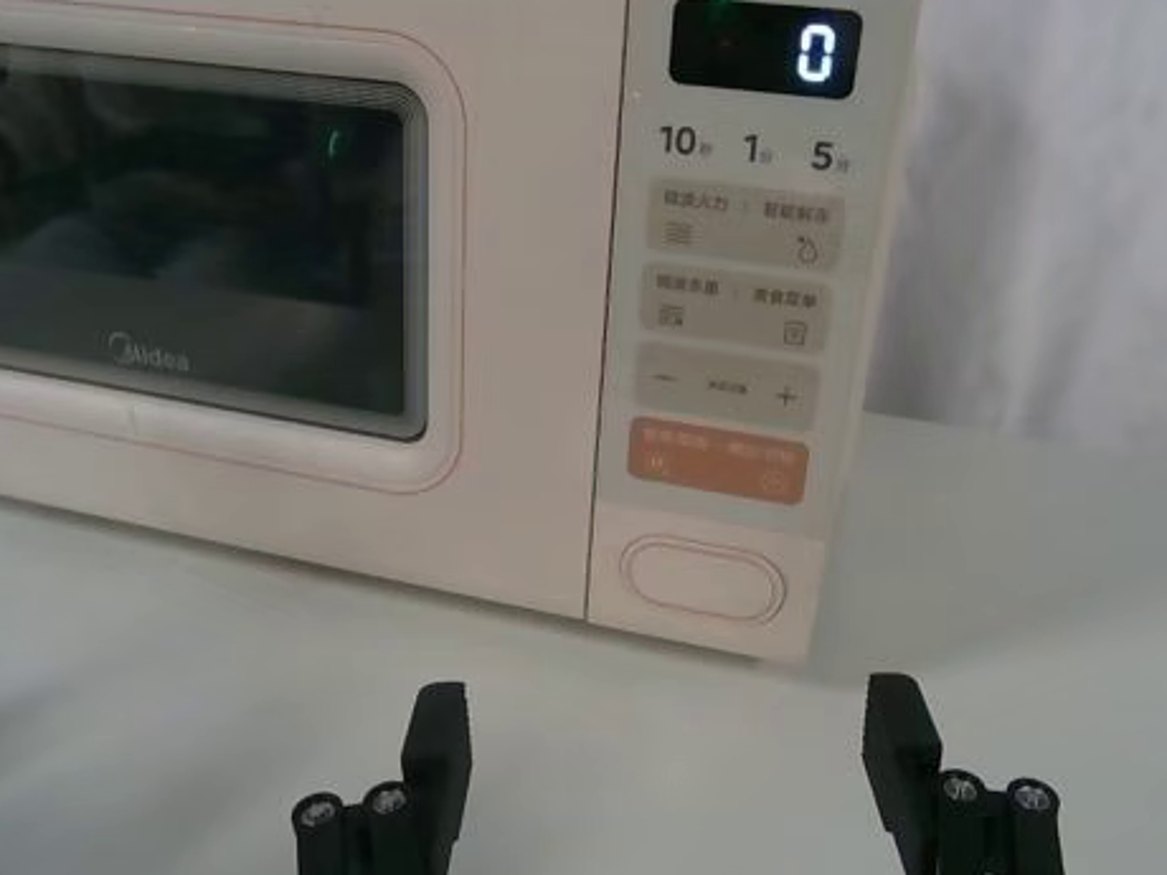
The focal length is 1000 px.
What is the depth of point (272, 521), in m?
0.387
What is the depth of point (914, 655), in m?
0.382
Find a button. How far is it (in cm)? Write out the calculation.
Position in the image: (704, 574)
Opposite edges: (619, 565), (784, 594)
Size in the image = sqrt((784 - 619)**2 + (594 - 565)**2) = 168 px
True size ~ 5.8 cm
Depth = focal length * true size / size in the image = 1000 * 5.8 / 168 = 34.5 cm
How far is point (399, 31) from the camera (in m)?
0.303
